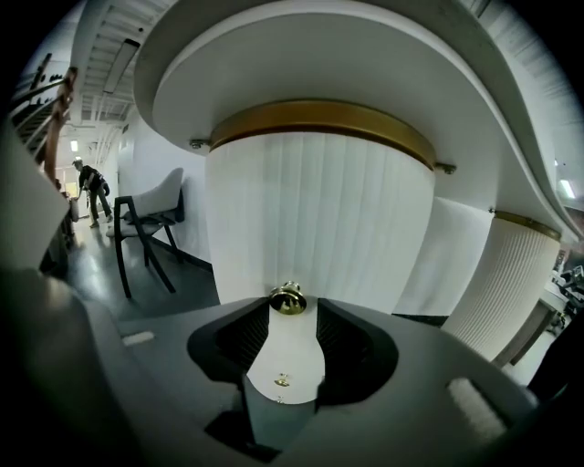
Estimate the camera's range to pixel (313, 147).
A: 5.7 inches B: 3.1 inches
B
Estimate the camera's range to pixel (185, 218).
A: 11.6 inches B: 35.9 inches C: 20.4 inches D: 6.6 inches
B
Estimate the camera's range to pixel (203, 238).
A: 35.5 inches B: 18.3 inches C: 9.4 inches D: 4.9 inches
A
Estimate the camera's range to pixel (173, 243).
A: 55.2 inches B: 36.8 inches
B
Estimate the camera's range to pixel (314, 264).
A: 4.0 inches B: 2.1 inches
A
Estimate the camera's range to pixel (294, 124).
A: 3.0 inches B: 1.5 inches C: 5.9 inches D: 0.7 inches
A
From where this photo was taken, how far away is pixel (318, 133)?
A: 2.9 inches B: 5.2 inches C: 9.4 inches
A
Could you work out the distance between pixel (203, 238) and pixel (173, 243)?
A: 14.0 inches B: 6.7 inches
A
